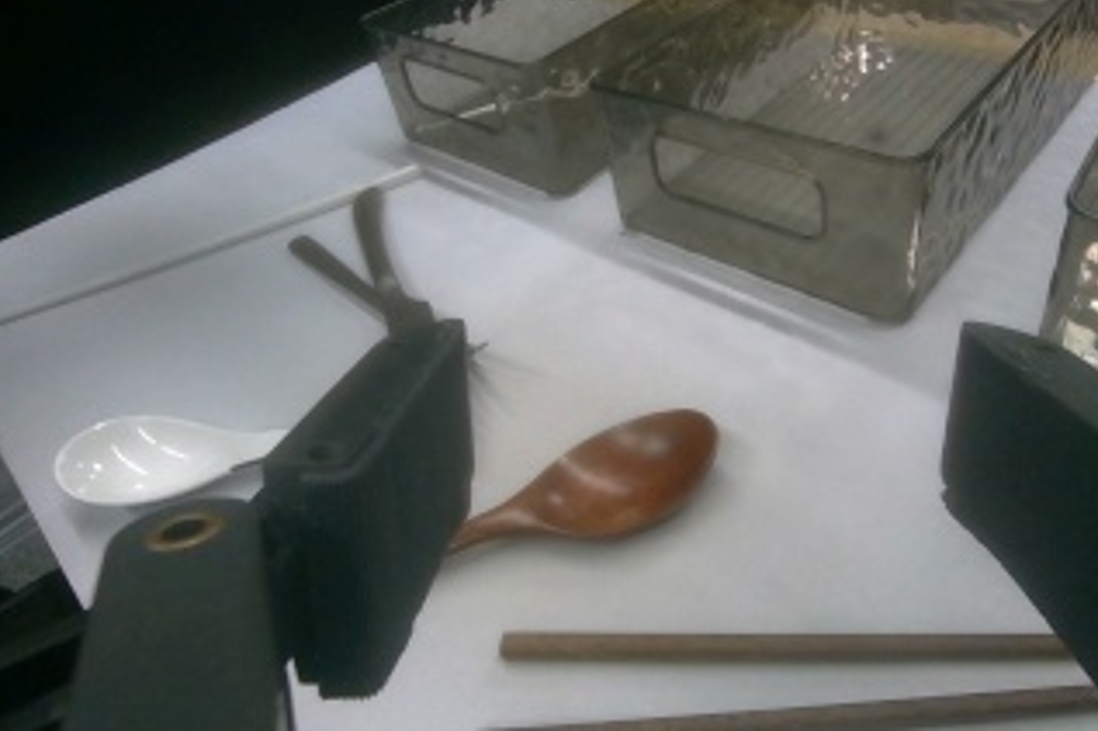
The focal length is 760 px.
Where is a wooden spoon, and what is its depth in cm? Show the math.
Location: (621, 479)
Endpoints: (568, 456), (599, 534)
Apparent span = sqrt((599 - 568)^2 + (534 - 456)^2) = 84 px
Physical span: about 2.8 cm
Distance from the camera = focal length * physical span / apparent span = 760 * 2.8 / 84 = 25.3 cm
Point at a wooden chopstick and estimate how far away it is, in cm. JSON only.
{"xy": [524, 646], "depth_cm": 22.0}
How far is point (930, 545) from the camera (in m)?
0.229
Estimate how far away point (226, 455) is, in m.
0.284
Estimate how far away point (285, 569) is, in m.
0.066
